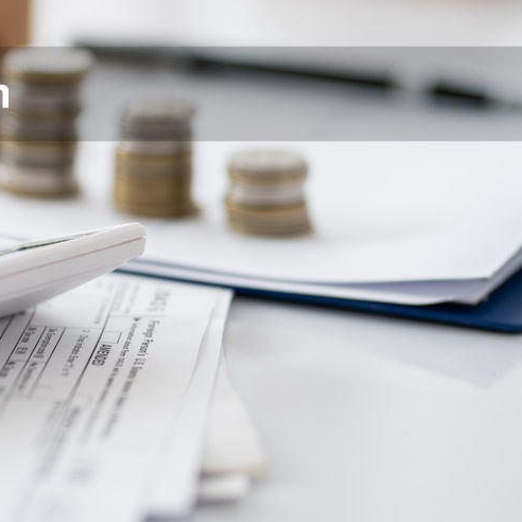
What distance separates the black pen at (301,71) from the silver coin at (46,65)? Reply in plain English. It comes to 0.140 meters.
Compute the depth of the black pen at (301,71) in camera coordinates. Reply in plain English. About 0.604 meters from the camera.
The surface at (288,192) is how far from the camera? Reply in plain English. Roughly 0.456 meters.
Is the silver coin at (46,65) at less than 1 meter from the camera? yep
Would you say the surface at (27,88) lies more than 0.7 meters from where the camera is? nope
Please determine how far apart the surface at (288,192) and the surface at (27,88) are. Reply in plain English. They're about 0.073 meters apart.
